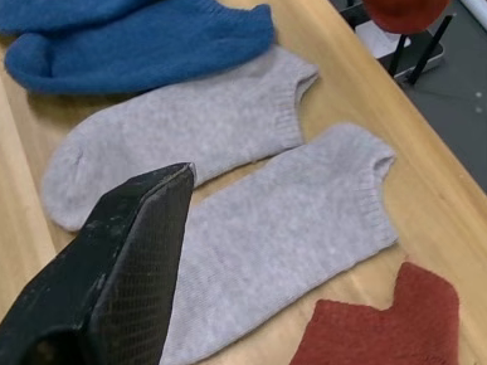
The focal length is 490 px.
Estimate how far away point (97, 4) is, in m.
0.37
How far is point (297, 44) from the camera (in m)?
0.36
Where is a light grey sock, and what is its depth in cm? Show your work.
Location: (230, 118)
Edges: (42, 187), (304, 90)
Size in the image = √((304 − 42)² + (187 − 90)²) = 279 px
Physical size ≈ 17.4 cm
Distance = focal length × physical size / size in the image = 490 × 17.4 / 279 = 30.6 cm
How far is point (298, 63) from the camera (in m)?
0.35
